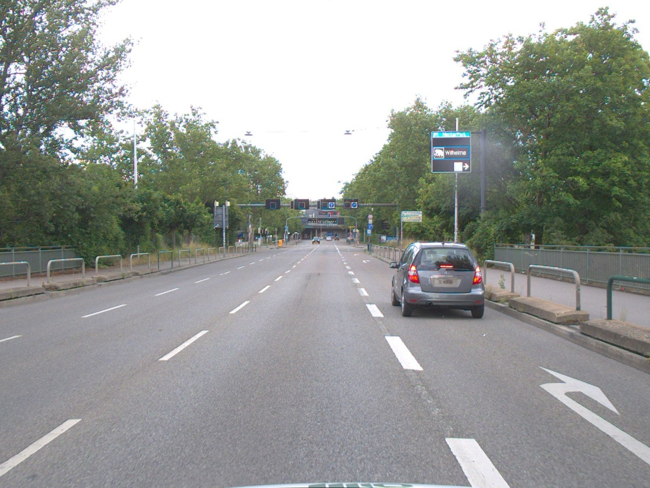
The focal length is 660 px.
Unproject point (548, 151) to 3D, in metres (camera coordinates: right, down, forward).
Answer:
(11.68, -4.58, 34.19)

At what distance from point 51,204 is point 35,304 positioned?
43.7 ft

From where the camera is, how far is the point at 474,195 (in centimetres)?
4375

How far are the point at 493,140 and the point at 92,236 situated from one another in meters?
27.6

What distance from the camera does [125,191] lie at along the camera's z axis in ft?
111

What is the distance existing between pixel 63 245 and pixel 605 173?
91.9 feet

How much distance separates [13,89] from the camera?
29038mm

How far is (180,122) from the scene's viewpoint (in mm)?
69779

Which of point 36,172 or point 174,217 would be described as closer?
point 36,172

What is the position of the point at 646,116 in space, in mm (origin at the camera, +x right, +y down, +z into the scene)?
(15672, -5911, 31883)

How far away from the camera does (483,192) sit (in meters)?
40.1

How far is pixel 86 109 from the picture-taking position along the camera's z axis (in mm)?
29473

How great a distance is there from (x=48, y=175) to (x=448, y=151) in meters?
22.6

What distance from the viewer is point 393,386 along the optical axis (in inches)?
278

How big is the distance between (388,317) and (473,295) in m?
1.81

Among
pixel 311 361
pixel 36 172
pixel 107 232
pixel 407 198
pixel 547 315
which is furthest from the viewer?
pixel 407 198

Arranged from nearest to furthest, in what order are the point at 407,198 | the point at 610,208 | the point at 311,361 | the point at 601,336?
the point at 311,361 → the point at 601,336 → the point at 610,208 → the point at 407,198

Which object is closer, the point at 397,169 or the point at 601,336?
the point at 601,336

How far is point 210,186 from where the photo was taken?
6807 cm

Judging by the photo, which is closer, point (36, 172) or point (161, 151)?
point (36, 172)

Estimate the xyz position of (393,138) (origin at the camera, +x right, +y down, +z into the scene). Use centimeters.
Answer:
(822, -1214, 7886)

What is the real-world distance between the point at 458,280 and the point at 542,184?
19853 mm

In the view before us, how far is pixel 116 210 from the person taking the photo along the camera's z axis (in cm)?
3340
